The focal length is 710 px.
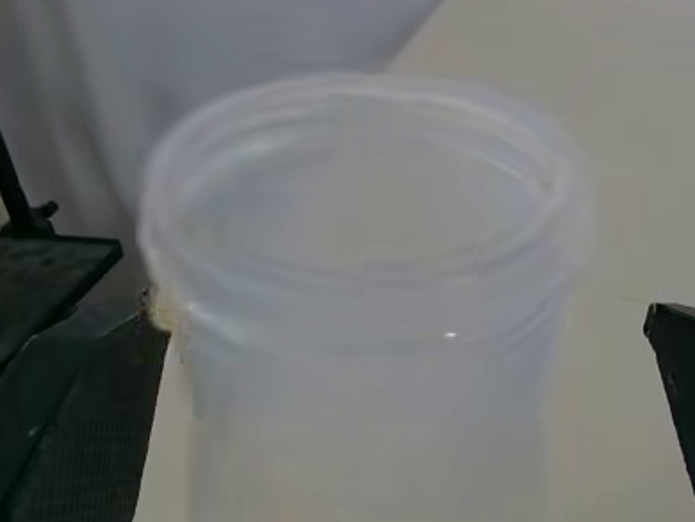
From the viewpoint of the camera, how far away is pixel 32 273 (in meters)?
0.76

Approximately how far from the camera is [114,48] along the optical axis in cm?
88.5

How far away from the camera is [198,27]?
2.738 ft

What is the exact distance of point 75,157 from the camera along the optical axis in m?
1.01

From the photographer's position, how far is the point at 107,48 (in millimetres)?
889

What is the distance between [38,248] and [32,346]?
0.79 meters

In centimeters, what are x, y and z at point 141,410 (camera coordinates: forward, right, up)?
(8.8, -2.6, -1.9)

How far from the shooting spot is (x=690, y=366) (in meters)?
0.09

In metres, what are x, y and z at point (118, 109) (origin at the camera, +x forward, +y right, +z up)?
(0.933, -0.299, 0.198)

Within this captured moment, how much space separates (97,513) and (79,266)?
2.421 feet

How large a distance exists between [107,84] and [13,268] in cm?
28.1

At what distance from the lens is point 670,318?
0.319 ft

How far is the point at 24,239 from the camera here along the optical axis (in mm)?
816

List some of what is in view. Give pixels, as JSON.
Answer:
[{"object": "bottle", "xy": [364, 387]}]
